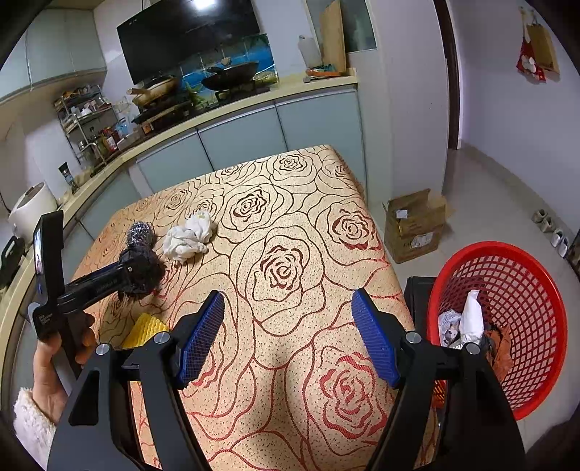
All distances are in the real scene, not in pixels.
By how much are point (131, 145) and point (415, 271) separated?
1.667 meters

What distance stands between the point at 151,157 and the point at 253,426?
3.659 ft

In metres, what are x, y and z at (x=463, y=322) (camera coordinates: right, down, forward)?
(0.230, 0.111, 0.211)

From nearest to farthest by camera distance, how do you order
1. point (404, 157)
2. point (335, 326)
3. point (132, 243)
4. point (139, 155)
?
point (335, 326) < point (132, 243) < point (404, 157) < point (139, 155)

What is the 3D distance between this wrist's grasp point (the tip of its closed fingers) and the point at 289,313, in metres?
0.074

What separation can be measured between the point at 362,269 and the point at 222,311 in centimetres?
14.6

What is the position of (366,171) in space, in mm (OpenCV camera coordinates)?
(415, -352, 1098)

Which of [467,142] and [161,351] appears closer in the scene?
[161,351]

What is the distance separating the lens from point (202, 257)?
281 millimetres

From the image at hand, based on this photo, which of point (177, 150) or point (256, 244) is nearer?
point (256, 244)

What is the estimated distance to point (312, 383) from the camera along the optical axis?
144mm

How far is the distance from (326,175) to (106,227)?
0.605m

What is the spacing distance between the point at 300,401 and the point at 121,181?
114.4 centimetres

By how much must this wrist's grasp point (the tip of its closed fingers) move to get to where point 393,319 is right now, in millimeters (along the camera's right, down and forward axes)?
(46, 0, -42)

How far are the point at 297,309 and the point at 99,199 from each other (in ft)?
3.107

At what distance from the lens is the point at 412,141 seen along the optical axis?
73.4 cm

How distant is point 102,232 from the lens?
0.468 meters

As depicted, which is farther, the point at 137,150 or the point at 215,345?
the point at 137,150

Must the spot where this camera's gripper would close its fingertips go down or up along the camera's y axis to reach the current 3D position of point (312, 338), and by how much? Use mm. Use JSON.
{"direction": "down", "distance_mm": 48}

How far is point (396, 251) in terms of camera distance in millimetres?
927

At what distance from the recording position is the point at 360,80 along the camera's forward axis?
2.459 feet

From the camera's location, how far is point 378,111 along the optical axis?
0.731 m

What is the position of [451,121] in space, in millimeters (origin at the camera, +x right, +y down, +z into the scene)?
(1520, -1091, 1454)

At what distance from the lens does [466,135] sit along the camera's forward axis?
1485mm

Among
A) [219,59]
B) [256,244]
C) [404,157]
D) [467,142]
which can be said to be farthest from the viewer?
[467,142]

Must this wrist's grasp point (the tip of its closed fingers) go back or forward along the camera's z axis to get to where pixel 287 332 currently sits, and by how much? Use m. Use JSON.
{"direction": "forward", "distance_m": 0.053}

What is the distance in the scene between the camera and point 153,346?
67 millimetres
